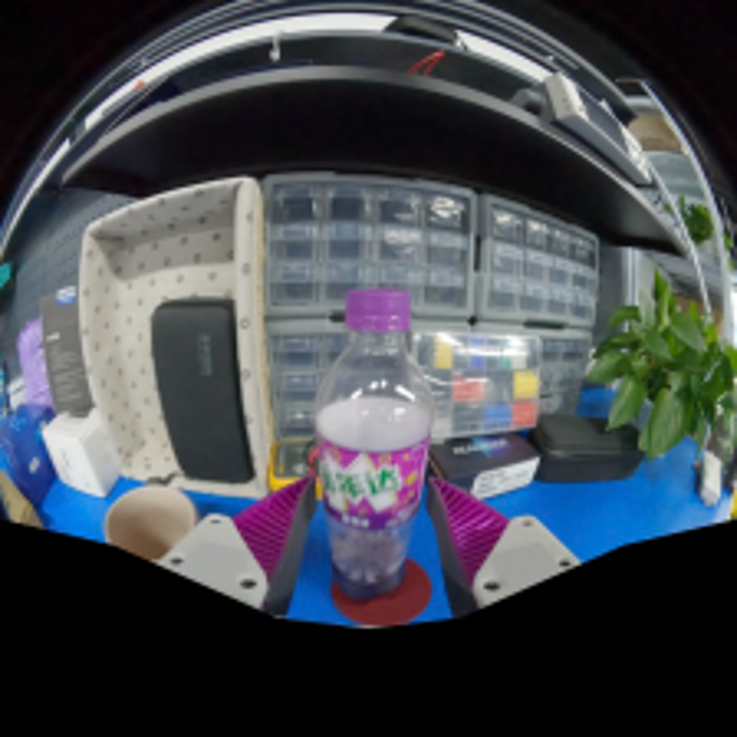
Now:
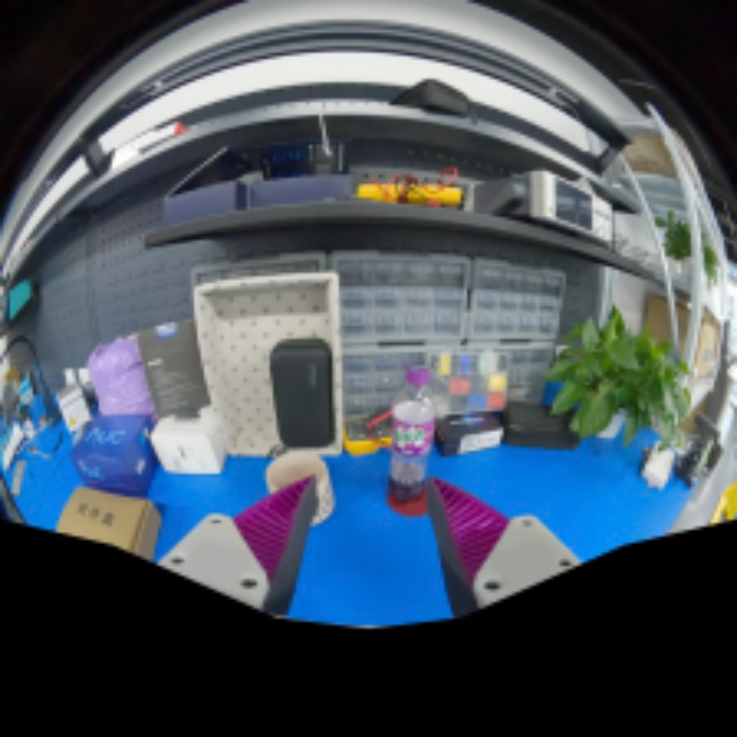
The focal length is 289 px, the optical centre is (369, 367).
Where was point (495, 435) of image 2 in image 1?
[526, 469]
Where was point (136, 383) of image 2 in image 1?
[44, 365]
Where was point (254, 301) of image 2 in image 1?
[156, 249]
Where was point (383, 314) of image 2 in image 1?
[340, 266]
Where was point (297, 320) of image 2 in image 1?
[206, 275]
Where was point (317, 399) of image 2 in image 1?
[216, 399]
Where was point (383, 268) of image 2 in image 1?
[341, 194]
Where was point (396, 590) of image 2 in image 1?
out of view
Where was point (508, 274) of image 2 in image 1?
[530, 223]
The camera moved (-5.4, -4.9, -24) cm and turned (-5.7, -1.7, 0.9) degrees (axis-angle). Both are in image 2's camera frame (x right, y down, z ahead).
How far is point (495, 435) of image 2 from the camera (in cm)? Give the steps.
Same point in image 1: (526, 469)
Lens distortion: too large to triangulate
Depth ≈ 55.5 cm
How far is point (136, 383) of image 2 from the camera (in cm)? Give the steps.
Same point in image 1: (44, 365)
Lens distortion: too large to triangulate
Depth ≈ 47.0 cm
